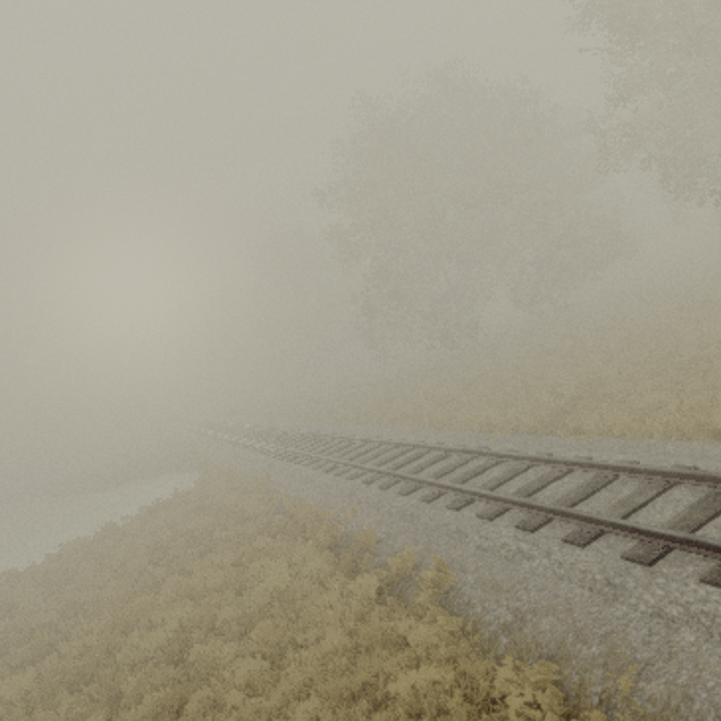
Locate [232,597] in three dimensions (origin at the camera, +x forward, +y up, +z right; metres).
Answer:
(14.46, -4.92, -2.69)

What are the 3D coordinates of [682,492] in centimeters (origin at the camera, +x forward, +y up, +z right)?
(951, -190, 479)

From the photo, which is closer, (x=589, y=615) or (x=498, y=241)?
(x=589, y=615)

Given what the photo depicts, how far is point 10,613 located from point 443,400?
16.5 metres

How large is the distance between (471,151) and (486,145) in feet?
5.21

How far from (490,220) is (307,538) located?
28.0 m

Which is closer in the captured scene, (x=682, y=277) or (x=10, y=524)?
(x=682, y=277)

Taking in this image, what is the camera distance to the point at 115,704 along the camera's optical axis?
11.7 metres

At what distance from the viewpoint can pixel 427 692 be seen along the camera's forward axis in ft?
26.5

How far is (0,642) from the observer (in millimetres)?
17720

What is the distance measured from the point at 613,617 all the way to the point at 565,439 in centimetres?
751

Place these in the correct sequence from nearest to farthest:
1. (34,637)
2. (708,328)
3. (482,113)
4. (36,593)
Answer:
1. (34,637)
2. (708,328)
3. (36,593)
4. (482,113)

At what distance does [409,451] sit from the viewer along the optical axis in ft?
62.3

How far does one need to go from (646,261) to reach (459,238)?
23.3 m

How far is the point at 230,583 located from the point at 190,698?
4.65 m

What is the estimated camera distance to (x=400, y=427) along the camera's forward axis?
79.0 feet

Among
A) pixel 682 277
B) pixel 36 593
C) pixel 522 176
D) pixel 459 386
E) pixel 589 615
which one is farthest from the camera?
pixel 522 176

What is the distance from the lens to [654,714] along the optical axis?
20.6ft

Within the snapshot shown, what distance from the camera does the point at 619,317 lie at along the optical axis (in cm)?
2910

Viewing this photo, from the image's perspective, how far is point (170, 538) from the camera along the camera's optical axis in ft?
69.0

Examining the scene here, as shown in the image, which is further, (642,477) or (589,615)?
(642,477)
